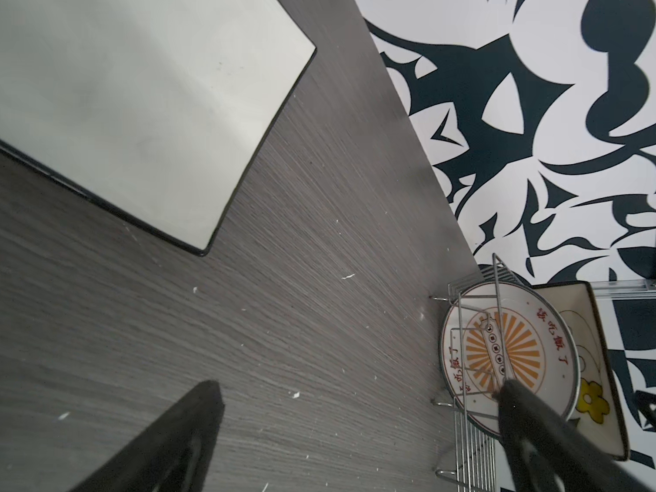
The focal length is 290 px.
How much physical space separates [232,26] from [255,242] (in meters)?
0.149

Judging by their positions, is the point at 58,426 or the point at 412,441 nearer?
the point at 58,426

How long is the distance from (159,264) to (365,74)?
35.4cm

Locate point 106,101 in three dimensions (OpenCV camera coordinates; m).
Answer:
(-0.110, -0.068, 0.155)

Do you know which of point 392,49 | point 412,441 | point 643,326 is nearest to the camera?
point 412,441

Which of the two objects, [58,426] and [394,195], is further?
[394,195]

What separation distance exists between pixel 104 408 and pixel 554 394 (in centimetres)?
44.0

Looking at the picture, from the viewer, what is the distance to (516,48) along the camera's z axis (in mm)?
407

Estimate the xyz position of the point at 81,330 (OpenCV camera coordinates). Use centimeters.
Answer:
(-11.3, 3.6, 14.9)

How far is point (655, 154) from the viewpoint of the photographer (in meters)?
0.454

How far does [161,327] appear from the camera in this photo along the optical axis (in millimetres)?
175

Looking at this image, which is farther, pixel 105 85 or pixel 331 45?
pixel 331 45

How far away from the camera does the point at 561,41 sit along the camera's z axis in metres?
0.383

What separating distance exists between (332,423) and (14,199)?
25.5cm

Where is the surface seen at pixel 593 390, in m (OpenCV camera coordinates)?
(0.364, 0.185, 0.373)

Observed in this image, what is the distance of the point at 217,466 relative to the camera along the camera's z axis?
189mm

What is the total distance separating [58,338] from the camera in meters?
0.144

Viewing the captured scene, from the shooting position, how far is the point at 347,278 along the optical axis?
1.020 ft

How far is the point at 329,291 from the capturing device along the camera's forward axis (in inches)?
11.24

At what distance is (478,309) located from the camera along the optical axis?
0.446 m

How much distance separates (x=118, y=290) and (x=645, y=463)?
952 mm

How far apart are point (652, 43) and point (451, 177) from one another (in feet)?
1.129

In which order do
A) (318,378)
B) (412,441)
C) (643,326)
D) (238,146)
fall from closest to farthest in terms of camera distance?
(238,146) < (318,378) < (412,441) < (643,326)
